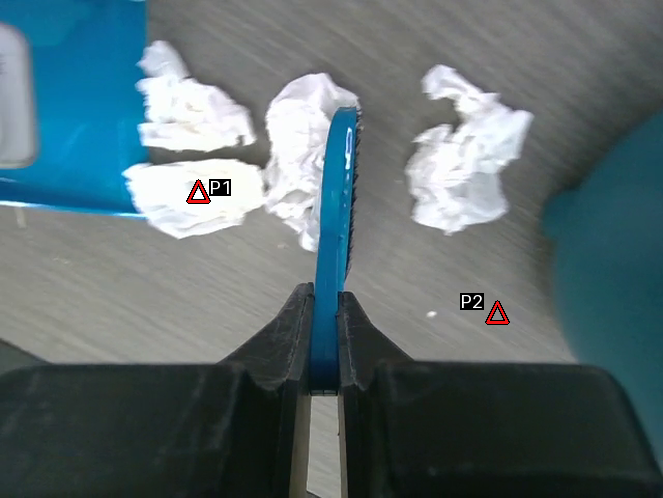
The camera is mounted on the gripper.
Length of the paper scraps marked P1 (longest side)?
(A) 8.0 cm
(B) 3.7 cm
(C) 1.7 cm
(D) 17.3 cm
(A) 8.0 cm
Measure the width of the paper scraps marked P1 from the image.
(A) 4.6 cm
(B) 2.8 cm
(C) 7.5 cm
(A) 4.6 cm
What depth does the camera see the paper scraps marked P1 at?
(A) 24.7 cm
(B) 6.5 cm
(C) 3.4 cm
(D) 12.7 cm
(A) 24.7 cm
